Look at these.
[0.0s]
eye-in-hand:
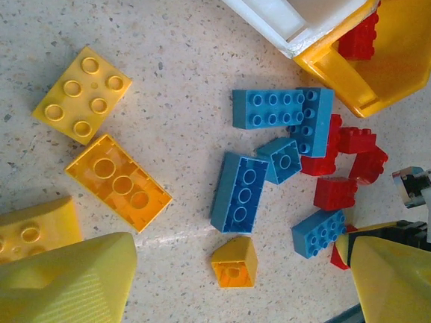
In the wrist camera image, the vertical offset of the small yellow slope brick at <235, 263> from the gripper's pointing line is 5 inches down.
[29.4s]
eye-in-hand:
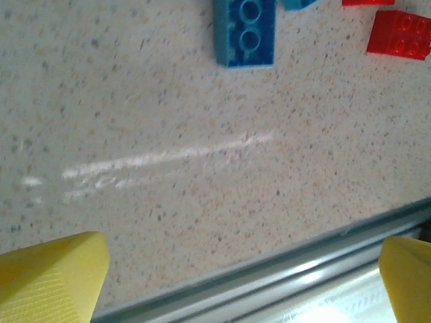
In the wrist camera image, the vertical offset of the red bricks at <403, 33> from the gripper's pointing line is 2 inches up.
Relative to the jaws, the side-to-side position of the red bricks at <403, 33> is 5 inches right.
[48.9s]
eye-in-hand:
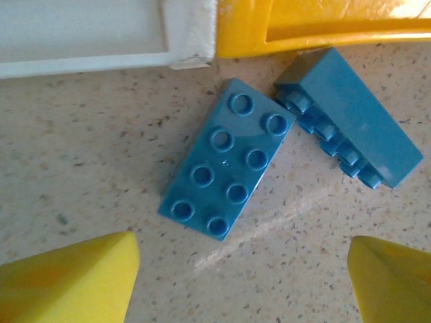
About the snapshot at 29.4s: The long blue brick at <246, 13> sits 5 inches from the gripper's fingertips.
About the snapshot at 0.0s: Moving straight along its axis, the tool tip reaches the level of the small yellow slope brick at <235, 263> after 4 inches.
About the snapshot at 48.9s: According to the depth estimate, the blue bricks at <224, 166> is 5 inches from the camera.
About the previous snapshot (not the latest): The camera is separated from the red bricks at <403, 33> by 9 inches.
